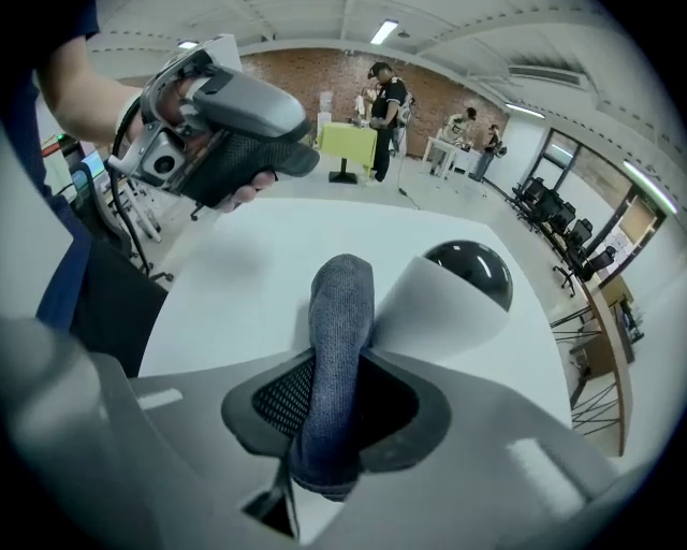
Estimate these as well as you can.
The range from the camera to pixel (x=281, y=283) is 18 centimetres.
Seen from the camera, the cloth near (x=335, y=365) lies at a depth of 7 centimetres.
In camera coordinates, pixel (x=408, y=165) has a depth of 302 centimetres.
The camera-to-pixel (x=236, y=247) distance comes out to 21 centimetres.
